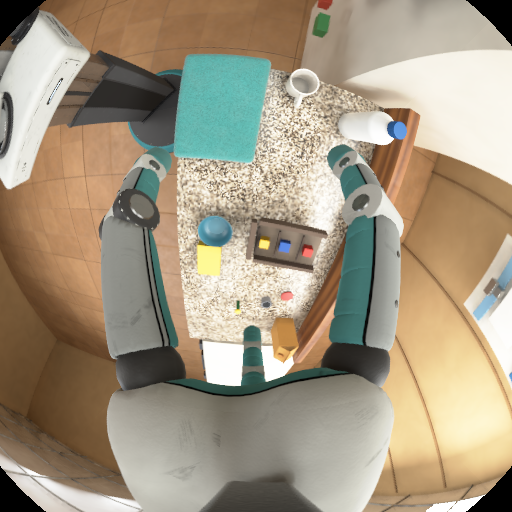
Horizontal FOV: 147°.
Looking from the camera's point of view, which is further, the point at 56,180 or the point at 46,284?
the point at 46,284

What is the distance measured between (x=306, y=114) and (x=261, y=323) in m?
0.992

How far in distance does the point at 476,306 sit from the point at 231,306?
66.36 inches

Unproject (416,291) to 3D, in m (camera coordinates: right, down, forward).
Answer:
(1.664, 0.368, 1.579)

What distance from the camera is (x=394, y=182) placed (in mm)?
480

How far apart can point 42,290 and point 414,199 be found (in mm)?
5859

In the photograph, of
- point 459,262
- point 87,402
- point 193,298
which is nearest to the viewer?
point 193,298

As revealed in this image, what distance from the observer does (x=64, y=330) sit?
2945 millimetres

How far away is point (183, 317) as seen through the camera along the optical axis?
95.50 inches

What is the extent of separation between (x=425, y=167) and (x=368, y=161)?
160.8cm

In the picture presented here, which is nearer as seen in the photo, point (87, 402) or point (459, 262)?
point (459, 262)

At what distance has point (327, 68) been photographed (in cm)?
55.3

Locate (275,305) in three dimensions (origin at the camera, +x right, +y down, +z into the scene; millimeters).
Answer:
(97, 247, 971)

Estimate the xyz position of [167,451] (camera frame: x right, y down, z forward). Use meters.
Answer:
(-0.016, 0.035, 0.021)

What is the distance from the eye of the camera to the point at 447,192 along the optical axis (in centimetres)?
120.2

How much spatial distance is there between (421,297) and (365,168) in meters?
2.209

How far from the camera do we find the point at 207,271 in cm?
78.4

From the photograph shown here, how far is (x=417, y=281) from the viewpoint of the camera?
1.585 metres

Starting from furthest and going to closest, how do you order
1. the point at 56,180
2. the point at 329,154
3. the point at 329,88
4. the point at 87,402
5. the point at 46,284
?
the point at 87,402, the point at 46,284, the point at 56,180, the point at 329,88, the point at 329,154

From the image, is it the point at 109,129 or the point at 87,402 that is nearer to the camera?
the point at 109,129

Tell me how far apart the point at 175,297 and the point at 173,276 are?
1.109 feet

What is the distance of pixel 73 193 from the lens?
135.9 cm

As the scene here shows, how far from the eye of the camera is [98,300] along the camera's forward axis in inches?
88.78
